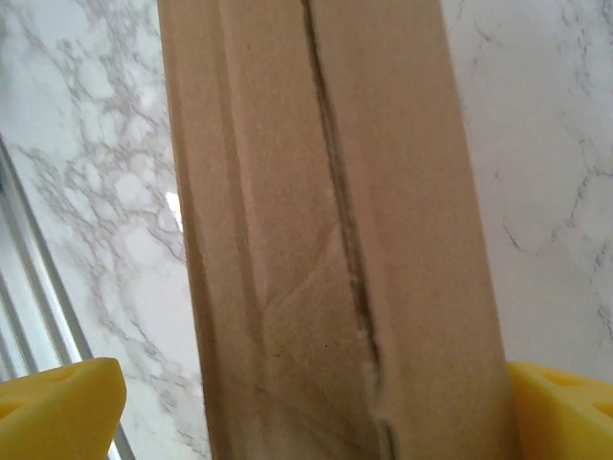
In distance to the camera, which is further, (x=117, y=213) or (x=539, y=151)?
(x=117, y=213)

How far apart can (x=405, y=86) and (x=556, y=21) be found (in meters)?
0.218

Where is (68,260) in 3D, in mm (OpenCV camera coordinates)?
(-181, 21, 284)

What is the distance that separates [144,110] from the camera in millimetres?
278

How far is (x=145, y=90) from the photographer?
27.9cm

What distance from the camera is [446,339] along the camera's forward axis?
77 millimetres

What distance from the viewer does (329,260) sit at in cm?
7.5

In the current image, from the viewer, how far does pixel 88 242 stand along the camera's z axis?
28.1cm

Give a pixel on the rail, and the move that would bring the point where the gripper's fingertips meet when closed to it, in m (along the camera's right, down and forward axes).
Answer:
[24, 288], offset (-0.219, 0.007, 0.196)

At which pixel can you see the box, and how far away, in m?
[316, 241], 0.076 m

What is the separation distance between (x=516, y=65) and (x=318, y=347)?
0.239 metres

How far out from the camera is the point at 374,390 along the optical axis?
7.1cm

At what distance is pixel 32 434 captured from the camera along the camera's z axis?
0.213 feet

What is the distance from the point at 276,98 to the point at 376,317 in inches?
2.00

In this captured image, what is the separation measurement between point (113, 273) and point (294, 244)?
0.800 feet

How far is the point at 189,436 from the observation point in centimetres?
25.9

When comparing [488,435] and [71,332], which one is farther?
[71,332]

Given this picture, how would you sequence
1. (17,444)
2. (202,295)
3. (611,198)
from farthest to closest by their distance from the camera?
(611,198) > (202,295) > (17,444)

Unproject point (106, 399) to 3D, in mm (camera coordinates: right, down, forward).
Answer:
(-46, 39, 87)
